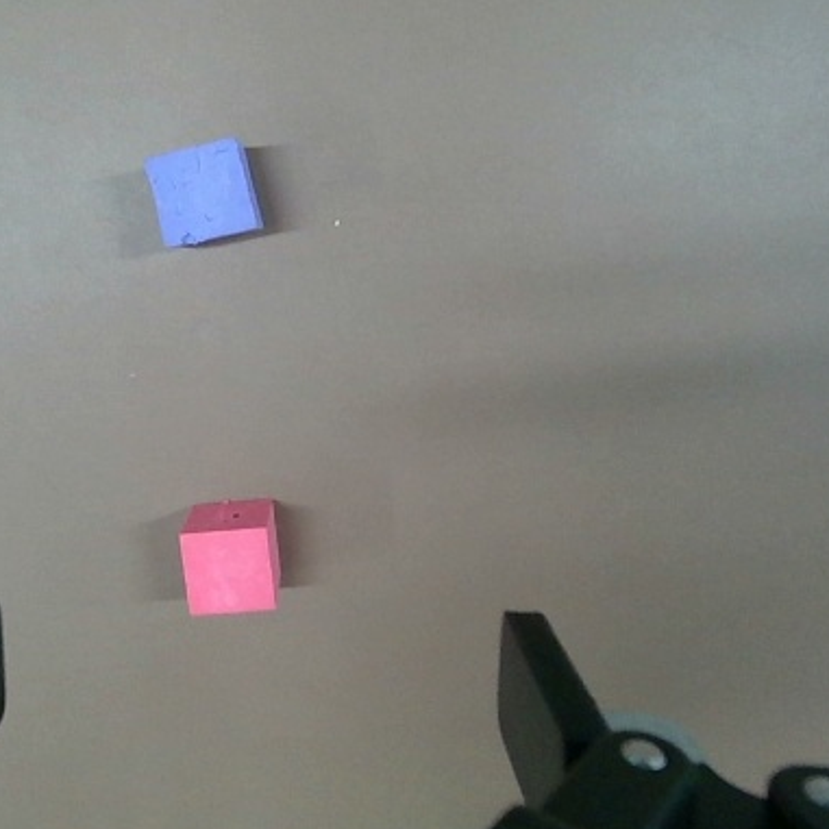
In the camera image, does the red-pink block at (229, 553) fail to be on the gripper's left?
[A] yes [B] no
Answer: B
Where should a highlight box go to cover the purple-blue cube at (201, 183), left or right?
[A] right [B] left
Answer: B
